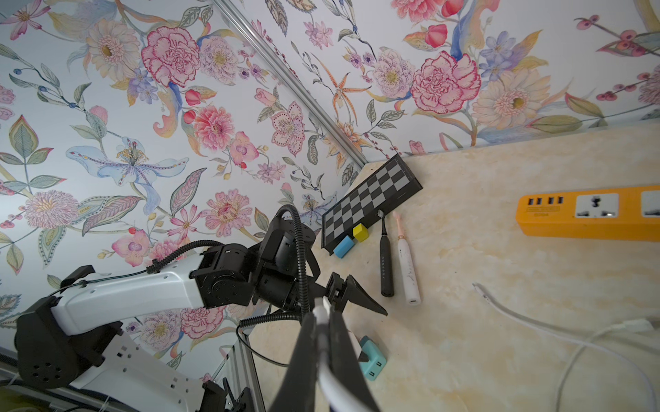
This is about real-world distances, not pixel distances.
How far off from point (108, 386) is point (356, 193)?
63.1 cm

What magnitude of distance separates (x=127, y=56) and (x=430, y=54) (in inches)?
30.79

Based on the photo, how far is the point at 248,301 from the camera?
32.2 cm

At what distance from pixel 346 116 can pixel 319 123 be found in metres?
0.14

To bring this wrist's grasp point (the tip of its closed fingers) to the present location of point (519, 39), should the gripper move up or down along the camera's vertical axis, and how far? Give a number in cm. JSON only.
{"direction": "up", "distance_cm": 28.3}

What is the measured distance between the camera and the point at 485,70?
422 millimetres

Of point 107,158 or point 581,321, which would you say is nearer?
point 581,321

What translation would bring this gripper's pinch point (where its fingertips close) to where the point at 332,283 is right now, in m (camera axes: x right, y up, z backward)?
(0.015, -0.076, -0.271)

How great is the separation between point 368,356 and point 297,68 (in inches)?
30.10

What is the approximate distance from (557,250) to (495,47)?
31.2cm

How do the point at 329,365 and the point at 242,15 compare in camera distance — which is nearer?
the point at 329,365

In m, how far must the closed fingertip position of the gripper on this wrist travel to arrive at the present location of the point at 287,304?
0.27

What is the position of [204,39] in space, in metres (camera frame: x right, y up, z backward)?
(-0.369, 0.463, -0.722)

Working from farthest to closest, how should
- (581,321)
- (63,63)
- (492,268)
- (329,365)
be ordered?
(63,63) > (492,268) > (581,321) > (329,365)

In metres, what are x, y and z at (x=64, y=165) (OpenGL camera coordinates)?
(-0.656, 0.075, -0.585)

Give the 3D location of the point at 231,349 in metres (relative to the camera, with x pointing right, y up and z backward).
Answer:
(-0.306, -0.475, -0.773)

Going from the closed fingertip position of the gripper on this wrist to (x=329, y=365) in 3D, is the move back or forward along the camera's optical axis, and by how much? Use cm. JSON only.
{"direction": "back", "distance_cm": 2.4}

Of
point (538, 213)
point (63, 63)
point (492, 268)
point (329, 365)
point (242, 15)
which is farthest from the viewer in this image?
point (242, 15)

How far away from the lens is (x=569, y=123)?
1.338ft

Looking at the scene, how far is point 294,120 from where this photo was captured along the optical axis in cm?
85.1

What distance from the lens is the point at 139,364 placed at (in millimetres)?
374

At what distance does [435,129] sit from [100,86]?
888 mm

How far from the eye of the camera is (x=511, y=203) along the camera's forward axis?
39.2cm

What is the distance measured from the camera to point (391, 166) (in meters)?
0.67

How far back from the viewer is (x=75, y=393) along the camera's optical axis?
0.33 metres

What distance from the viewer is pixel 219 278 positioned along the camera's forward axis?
309mm

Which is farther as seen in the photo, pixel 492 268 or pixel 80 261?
pixel 80 261
